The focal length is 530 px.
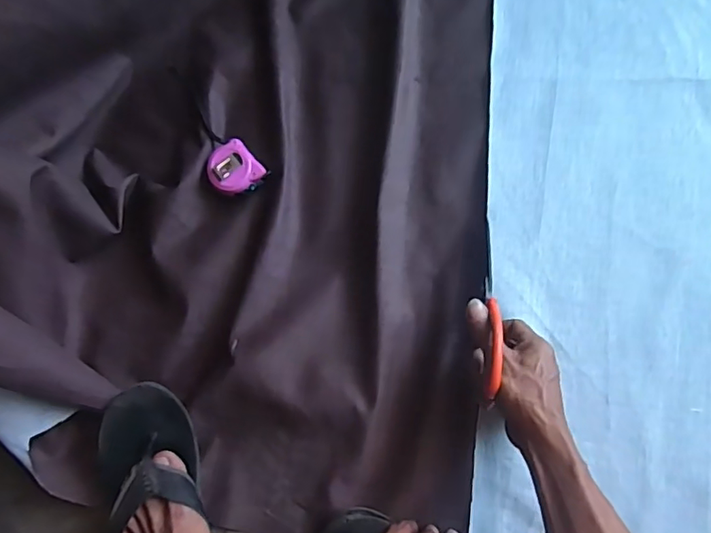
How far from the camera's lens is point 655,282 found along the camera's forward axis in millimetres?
566

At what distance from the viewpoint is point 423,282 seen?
0.58m

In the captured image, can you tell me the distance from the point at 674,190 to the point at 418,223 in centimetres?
27.3

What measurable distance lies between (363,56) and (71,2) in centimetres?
30.8

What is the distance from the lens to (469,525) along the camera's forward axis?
539 millimetres

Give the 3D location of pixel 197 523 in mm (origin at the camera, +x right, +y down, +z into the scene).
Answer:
(-161, 263, 516)

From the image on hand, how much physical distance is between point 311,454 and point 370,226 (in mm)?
257

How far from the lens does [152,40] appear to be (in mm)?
668

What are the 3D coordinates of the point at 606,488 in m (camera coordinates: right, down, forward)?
(0.257, 0.229, 0.535)

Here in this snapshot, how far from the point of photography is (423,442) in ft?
1.82

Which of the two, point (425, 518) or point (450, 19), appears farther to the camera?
point (450, 19)

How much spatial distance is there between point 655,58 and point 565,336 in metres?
0.33

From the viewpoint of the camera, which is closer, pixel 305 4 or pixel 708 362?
pixel 708 362

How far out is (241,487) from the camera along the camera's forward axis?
57.2cm

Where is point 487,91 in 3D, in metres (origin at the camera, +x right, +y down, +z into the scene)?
(0.147, -0.195, 0.612)

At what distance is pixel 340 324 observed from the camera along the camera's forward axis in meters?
0.57

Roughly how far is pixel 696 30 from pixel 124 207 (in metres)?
0.67

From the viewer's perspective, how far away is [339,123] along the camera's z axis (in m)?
0.62

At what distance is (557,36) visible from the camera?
0.62 meters

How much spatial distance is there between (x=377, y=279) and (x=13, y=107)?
1.359 ft
